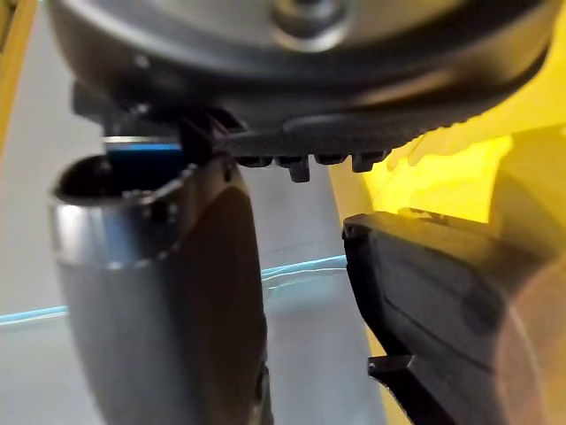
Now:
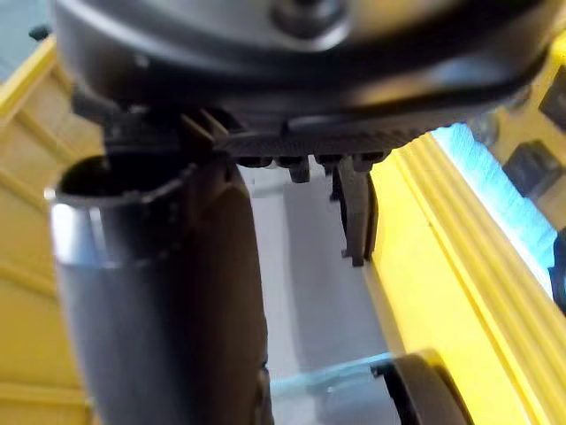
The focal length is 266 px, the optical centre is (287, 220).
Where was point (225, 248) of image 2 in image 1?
on the gripper
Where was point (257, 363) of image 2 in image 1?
on the gripper
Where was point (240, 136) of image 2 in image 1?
on the gripper
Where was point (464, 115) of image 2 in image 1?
on the gripper
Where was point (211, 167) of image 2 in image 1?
on the gripper
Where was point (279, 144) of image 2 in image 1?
on the gripper
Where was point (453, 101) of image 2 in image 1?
on the gripper
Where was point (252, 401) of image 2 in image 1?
on the gripper
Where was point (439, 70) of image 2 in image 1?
moved
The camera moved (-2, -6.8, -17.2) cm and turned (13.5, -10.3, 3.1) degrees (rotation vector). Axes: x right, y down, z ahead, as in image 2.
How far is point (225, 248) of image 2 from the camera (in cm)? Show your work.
Same point in image 1: it moves with the camera, so can't triangulate
Depth ~ 6.5 cm
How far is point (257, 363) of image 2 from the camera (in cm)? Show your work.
Same point in image 1: it moves with the camera, so can't triangulate
Depth ~ 7.8 cm
